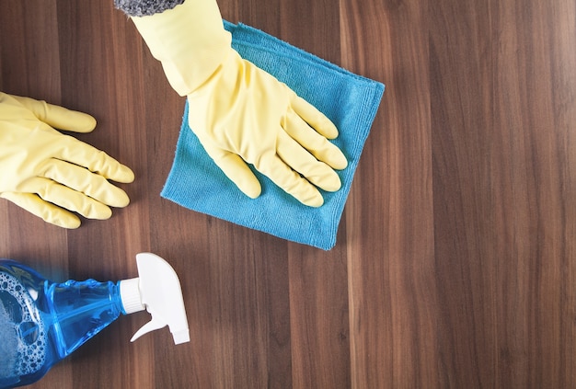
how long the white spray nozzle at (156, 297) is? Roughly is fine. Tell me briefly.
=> The maximum extent of the white spray nozzle at (156, 297) is roughly 10 centimetres.
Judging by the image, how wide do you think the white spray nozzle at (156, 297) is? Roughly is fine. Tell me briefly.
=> The width across the white spray nozzle at (156, 297) works out to 6 centimetres.
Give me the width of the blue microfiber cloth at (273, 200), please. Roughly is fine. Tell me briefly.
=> The blue microfiber cloth at (273, 200) measures 20 centimetres across.
